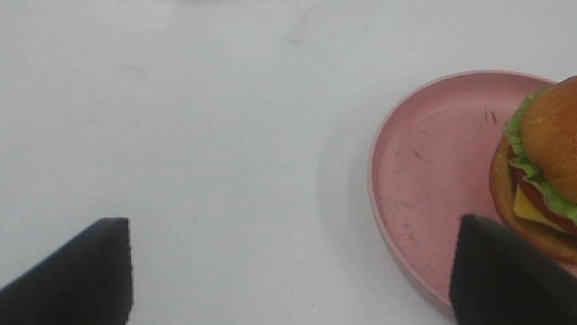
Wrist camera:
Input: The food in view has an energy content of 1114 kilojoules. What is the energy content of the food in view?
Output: The food has an energy content of 1114 kilojoules.
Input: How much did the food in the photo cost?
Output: I can't tell the price of the food from the photo.
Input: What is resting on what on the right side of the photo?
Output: The burger is on the pink plate, which is on the white surface.
Input: Looking at the image, how far left or right of the fingertips is the burger at x=575, y=166? Use inches. Roughly is fine. Answer in JSON. Positive means left.
Output: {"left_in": -6}
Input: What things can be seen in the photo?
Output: Burger, pink plate, white surface, dark gripper fingers
Input: Check whether the pink plate at x=436, y=168 lies right of the TCP. Answer in JSON.
Output: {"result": true}
